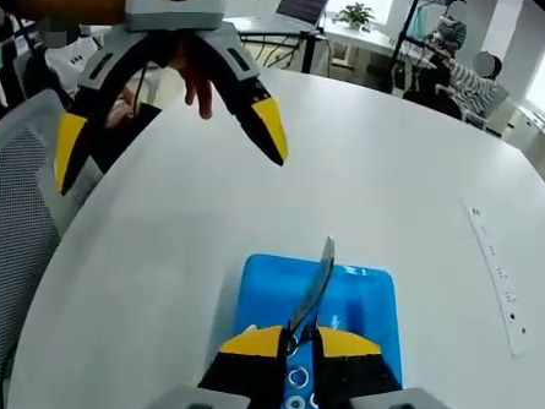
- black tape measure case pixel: Not in frame
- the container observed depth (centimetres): 21.4
